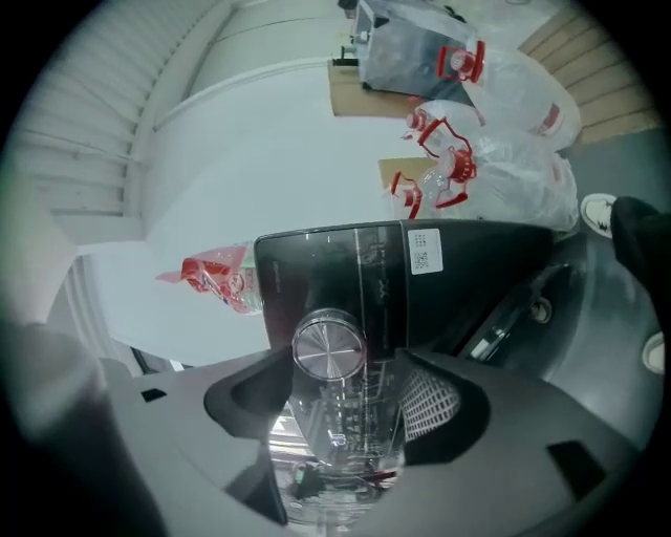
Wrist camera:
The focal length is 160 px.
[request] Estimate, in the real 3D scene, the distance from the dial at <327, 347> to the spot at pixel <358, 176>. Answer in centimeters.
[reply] 41.3 cm
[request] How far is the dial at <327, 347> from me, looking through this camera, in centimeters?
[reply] 11.8 cm
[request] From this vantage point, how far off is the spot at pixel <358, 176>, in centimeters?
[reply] 38.4 cm
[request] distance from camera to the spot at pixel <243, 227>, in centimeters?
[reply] 37.8 cm
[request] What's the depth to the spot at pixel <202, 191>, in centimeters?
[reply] 38.4 cm
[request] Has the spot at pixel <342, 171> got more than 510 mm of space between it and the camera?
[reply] no
